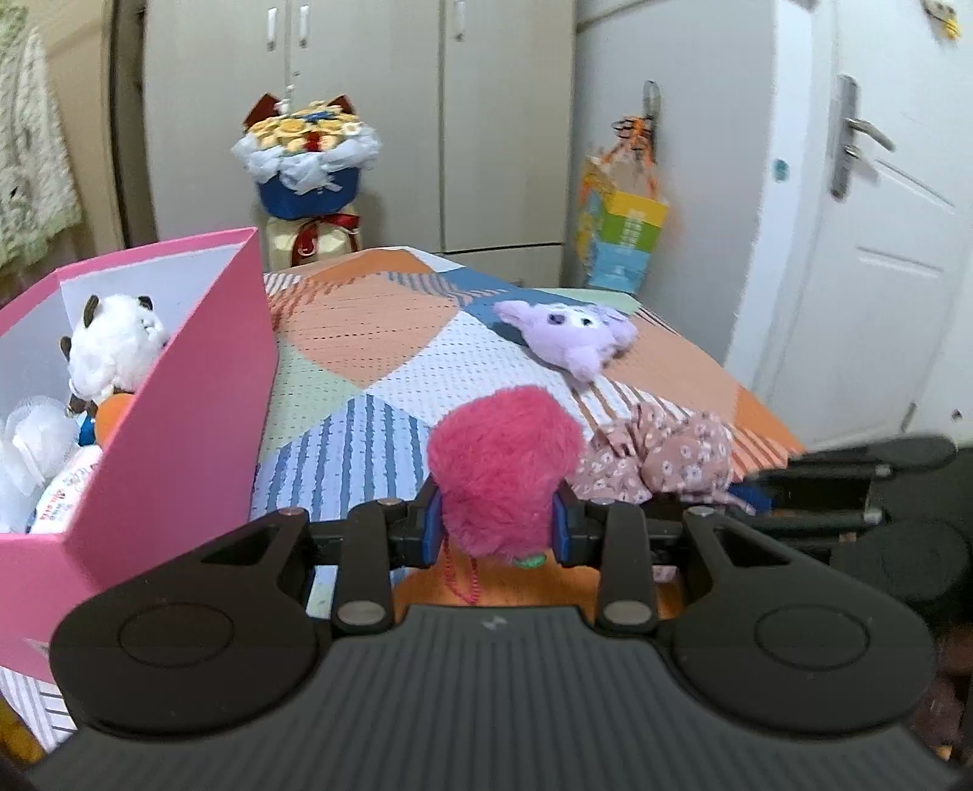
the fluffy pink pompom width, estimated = 4.2 centimetres
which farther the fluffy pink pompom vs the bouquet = The bouquet
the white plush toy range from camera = 19.8 centimetres
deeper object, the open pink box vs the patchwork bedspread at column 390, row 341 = The patchwork bedspread
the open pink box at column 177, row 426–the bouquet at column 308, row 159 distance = 66.0 centimetres
